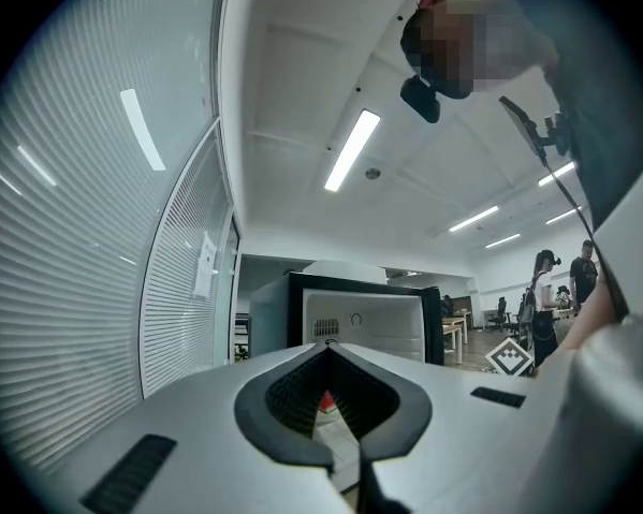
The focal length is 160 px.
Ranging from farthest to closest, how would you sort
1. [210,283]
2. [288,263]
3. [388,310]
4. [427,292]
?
[288,263], [210,283], [388,310], [427,292]

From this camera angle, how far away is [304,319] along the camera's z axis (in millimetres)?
215

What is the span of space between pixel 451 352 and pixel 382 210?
3638 mm

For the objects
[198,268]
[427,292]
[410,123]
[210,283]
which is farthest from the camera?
[410,123]

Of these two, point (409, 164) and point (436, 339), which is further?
point (409, 164)

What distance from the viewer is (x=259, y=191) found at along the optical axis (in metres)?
2.867

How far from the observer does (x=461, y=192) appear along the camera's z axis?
8.953 ft

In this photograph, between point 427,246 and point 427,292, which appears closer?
point 427,292

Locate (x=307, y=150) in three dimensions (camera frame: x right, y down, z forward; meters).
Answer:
(-0.213, -1.601, 2.205)

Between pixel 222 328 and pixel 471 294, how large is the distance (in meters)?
7.004

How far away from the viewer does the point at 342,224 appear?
3.531 m

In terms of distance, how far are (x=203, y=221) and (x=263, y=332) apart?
1173 millimetres

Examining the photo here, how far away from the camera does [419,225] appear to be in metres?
3.900

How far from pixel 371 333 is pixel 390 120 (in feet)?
8.736

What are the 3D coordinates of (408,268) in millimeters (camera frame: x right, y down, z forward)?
(2121, 276, 3664)

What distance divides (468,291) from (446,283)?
117.5 cm

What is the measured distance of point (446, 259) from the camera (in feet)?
13.975

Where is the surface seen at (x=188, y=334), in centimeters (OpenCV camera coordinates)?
(-87.4, 49.5, 82.3)

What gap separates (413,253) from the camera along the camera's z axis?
3.874 m

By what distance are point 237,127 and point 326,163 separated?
57.75 inches

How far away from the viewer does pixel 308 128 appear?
6.341 feet

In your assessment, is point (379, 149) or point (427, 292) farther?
point (379, 149)

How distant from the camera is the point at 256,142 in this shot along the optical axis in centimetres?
200.2
